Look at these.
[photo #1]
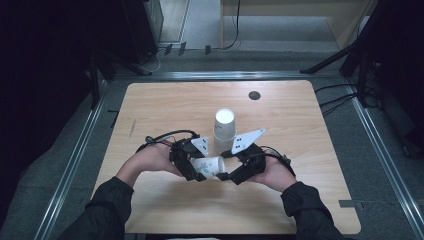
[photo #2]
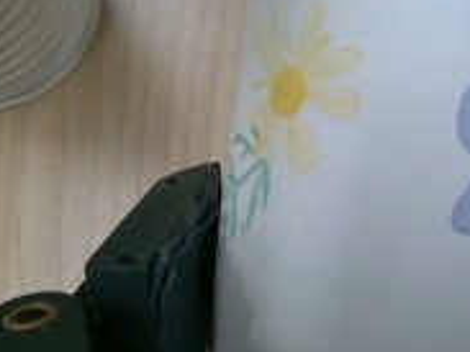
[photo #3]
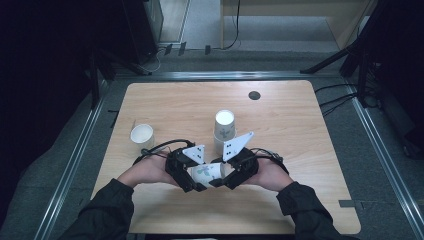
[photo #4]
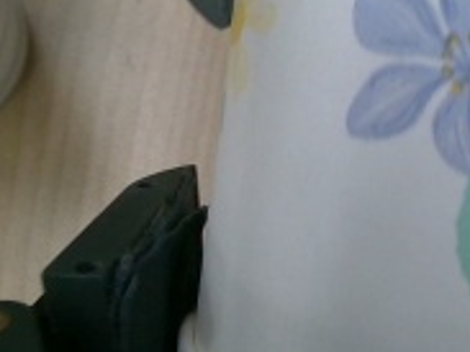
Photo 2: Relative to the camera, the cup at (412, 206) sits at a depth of 0.054 m.
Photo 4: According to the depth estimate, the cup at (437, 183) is 0.051 m from the camera.
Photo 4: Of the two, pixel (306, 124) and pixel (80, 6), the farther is pixel (80, 6).
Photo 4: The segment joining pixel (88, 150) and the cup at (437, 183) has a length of 0.154 m.
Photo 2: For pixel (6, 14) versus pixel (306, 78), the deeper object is pixel (6, 14).
